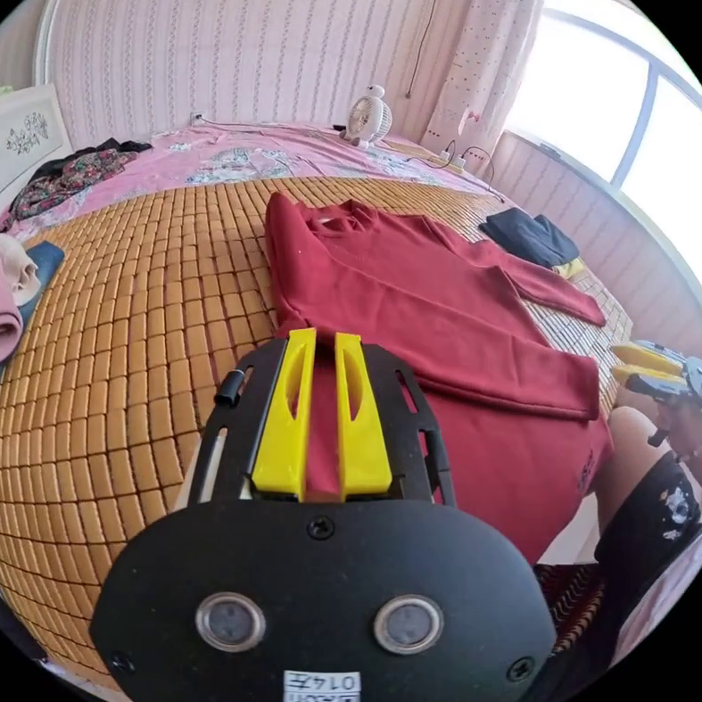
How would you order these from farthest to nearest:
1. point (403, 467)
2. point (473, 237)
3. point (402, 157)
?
point (402, 157)
point (473, 237)
point (403, 467)

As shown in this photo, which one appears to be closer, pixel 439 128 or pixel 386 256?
pixel 386 256

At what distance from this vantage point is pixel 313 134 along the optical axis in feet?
3.260

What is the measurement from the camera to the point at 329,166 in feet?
2.287

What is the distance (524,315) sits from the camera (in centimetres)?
39.7

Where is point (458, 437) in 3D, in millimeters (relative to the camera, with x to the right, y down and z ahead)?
(120, 97, 258)

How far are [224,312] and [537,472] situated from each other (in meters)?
0.444

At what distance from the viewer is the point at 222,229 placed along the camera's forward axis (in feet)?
1.265

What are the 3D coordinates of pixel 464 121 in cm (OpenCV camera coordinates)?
(96.1, -178.9, 135.4)

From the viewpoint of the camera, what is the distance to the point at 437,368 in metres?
0.295

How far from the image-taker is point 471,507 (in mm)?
214

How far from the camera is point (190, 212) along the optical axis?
0.396 metres

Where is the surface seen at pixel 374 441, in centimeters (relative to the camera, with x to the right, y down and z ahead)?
(0.7, 2.8, 7.5)

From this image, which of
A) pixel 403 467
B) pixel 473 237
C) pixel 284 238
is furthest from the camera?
pixel 473 237

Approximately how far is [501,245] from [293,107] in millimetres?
1703

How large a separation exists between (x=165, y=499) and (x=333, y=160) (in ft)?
3.378

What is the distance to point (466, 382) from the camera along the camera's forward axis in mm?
291

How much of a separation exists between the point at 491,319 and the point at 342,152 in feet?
3.001

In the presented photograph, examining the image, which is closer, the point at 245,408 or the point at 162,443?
the point at 245,408

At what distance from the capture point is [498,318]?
38.6cm

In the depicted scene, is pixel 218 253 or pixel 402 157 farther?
pixel 402 157

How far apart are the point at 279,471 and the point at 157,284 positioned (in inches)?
13.98

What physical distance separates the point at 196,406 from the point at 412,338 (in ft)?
0.858
